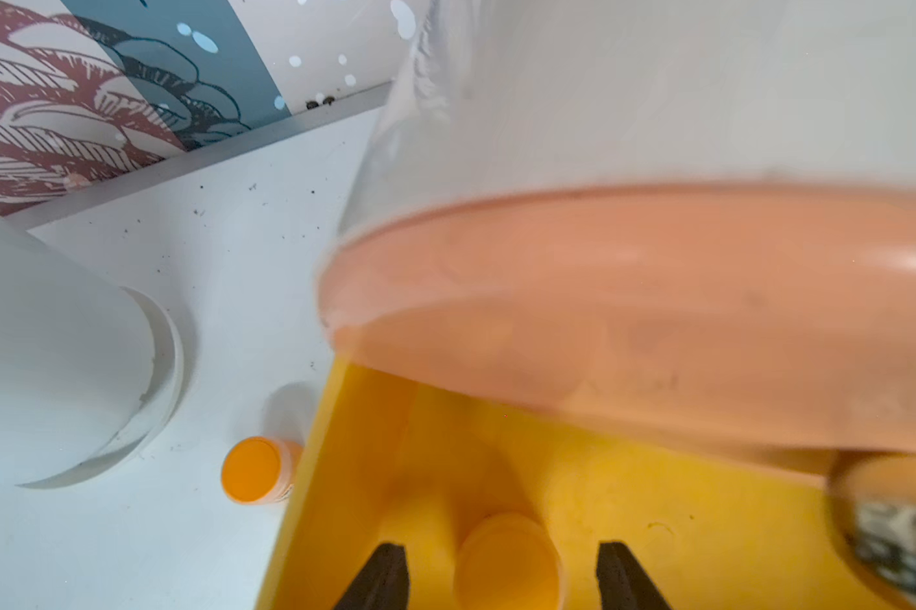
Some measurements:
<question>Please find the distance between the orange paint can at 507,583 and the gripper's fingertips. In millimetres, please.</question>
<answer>Around 42 mm</answer>
